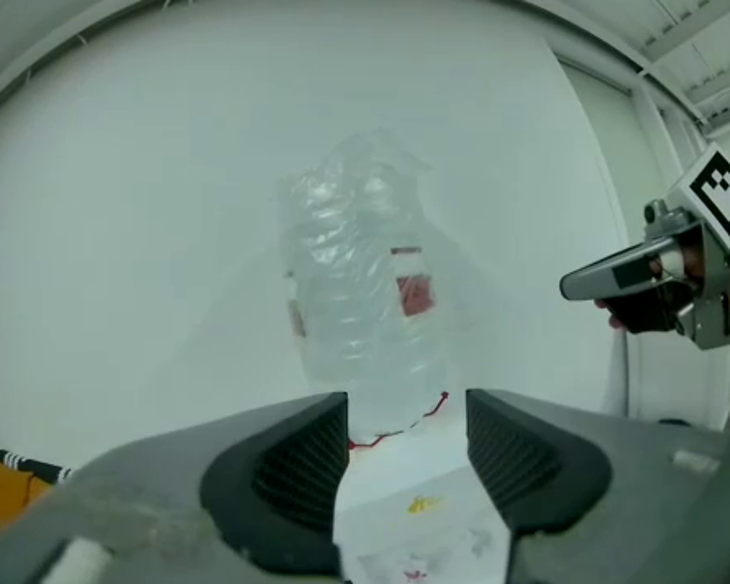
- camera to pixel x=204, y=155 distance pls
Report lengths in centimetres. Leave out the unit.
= 64.3
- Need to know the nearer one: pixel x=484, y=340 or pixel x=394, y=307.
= pixel x=394, y=307
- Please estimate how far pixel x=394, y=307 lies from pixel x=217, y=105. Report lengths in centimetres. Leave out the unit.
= 89.2
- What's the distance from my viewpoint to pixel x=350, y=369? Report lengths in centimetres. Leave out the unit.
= 33.0
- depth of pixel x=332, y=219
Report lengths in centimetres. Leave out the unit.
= 32.4
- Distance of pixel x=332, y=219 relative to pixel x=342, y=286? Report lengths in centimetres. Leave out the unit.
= 9.1
